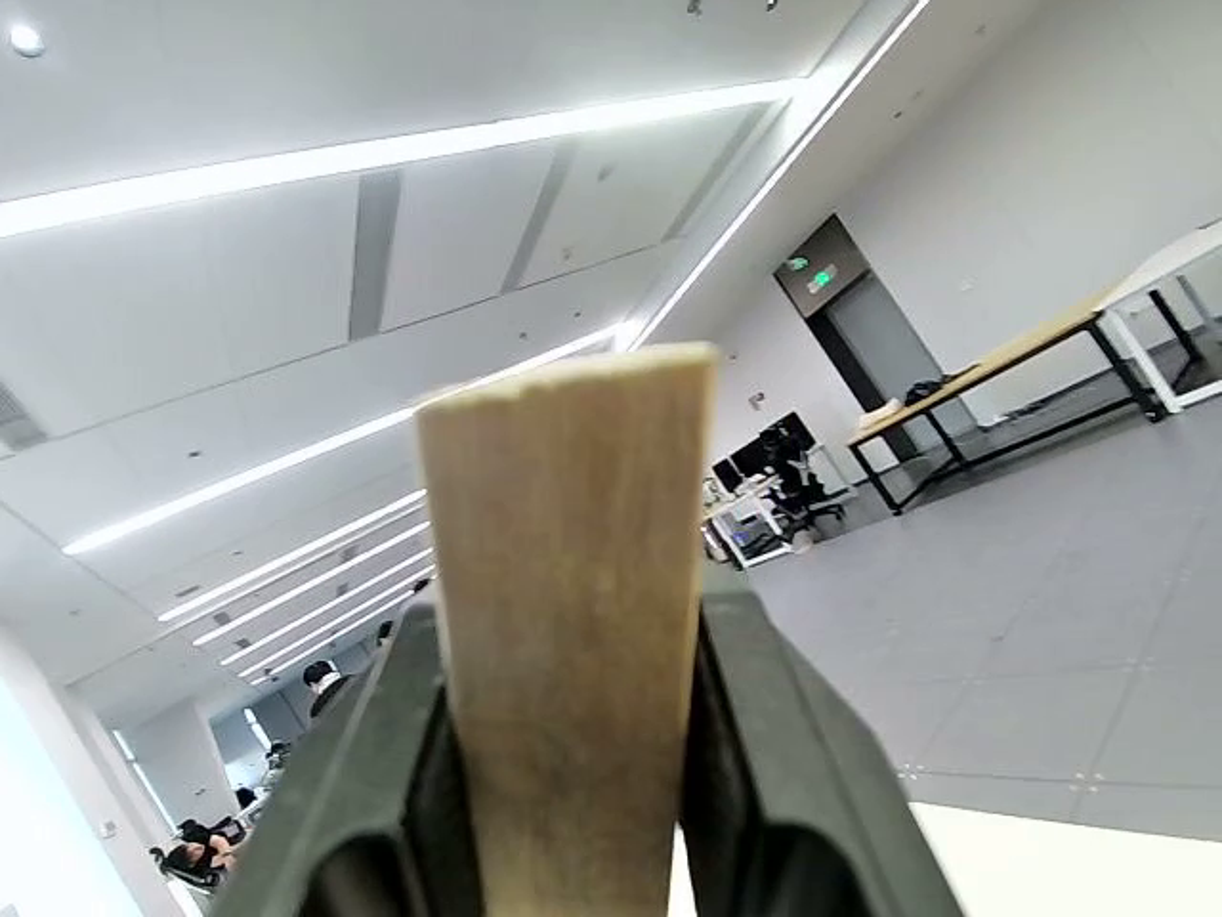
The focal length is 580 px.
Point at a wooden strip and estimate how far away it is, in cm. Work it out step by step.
Pixel: (562, 469)
Opposite edges: (443, 631), (694, 631)
Apparent span = 694 - 443 = 251 px
Real span ≈ 2.6 cm
Distance from the camera = focal length · real span / apparent span = 580 · 2.6 / 251 = 6.0 cm
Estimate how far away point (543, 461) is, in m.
0.055
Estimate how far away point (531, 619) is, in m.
0.058
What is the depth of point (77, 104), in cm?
153.4
